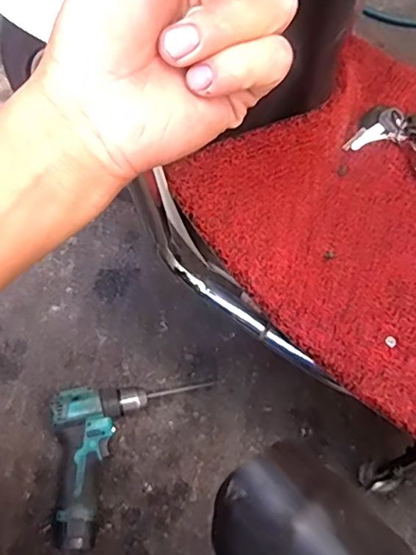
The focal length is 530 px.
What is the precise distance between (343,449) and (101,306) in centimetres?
42.2

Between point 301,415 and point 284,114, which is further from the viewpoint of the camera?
point 301,415

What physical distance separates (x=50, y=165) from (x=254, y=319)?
1.254 ft

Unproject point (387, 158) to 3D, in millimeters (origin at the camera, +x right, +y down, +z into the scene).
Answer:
(207, -140, 639)

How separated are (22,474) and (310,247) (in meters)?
0.514

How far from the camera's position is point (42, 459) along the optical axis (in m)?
0.753

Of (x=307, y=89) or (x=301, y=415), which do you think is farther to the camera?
(x=301, y=415)

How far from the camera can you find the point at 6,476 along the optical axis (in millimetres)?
743

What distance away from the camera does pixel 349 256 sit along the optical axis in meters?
0.585

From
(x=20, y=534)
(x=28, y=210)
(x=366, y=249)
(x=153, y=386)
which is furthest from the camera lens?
(x=153, y=386)

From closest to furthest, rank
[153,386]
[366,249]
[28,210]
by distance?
[28,210], [366,249], [153,386]

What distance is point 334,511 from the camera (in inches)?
12.60

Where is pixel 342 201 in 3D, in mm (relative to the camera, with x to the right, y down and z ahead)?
(150, -87, 615)

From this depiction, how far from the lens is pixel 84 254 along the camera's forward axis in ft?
2.924

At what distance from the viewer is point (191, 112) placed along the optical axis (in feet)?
0.701

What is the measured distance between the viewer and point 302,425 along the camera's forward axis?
0.818m

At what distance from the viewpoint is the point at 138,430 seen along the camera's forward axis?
78.8cm

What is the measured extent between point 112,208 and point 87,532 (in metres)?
0.517

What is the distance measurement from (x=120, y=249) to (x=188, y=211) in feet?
1.413

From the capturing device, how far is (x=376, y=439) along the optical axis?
0.819m

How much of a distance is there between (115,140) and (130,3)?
0.164 feet

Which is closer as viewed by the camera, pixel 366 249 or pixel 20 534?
pixel 366 249

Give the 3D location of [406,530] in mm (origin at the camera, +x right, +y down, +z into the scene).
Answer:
(265, 340, 773)
